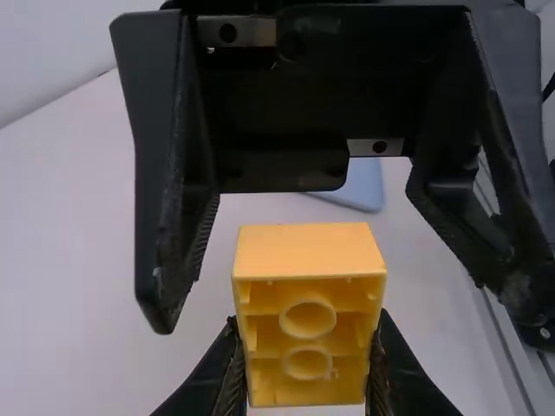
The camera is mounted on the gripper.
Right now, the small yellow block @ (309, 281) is 1.3 in from the gripper tips.
